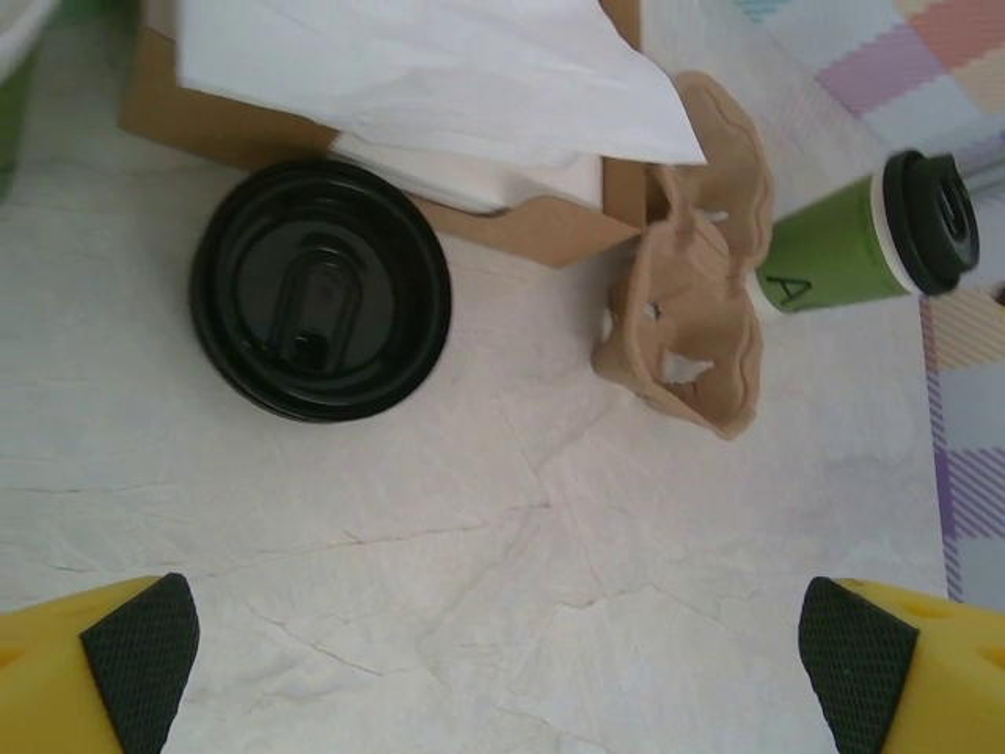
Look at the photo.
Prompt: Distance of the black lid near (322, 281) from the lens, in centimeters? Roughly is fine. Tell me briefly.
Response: The black lid near (322, 281) sits about 23 centimetres away.

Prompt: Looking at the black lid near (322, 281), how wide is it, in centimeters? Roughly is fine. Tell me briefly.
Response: Best guess: 9 centimetres.

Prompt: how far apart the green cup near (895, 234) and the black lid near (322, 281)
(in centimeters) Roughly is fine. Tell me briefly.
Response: 31 centimetres or so.

